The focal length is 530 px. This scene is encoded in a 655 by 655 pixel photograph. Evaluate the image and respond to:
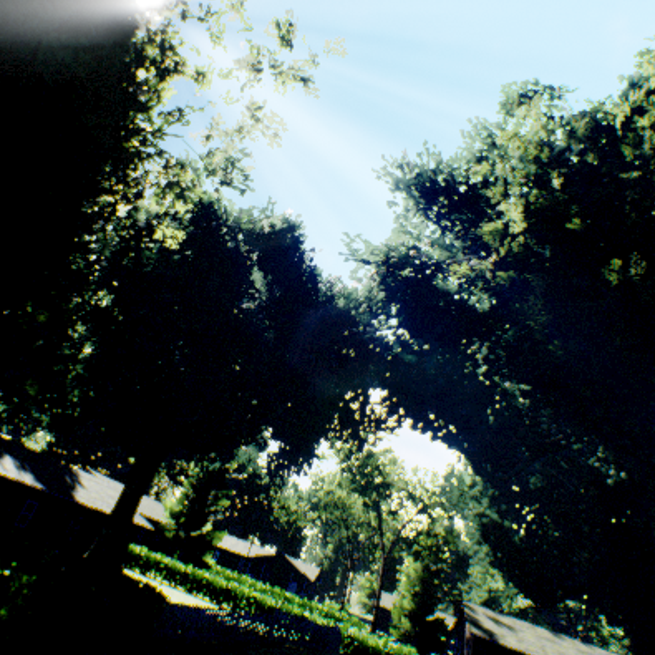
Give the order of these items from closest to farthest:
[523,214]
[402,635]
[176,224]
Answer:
[523,214] < [176,224] < [402,635]

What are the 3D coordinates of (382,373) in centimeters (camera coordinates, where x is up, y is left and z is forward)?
(-242, -301, 3025)

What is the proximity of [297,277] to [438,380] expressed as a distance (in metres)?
10.5

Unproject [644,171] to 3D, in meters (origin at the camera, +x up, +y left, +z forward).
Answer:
(6.23, -12.43, 21.03)

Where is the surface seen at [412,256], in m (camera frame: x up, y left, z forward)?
(4.16, -4.74, 29.96)

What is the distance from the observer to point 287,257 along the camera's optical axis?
117ft

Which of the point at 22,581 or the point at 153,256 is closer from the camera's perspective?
the point at 22,581

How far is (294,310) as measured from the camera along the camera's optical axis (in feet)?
118

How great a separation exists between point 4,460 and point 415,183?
104 feet

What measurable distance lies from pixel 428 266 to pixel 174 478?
25944mm

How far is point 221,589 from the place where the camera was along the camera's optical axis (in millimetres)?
47167

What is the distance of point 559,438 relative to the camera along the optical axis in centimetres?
2763

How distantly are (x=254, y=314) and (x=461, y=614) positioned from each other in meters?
35.6

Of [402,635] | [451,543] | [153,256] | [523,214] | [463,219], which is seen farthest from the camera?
[402,635]

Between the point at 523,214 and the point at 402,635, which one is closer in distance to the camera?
the point at 523,214

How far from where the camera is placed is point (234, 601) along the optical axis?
46.7m

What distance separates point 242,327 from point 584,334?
20.7 m

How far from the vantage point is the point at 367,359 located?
33071 millimetres

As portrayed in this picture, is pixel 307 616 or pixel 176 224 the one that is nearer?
pixel 176 224

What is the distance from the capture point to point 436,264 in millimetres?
28828

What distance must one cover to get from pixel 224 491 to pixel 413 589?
25606mm

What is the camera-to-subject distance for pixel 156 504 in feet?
235

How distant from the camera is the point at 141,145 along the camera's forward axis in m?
14.6
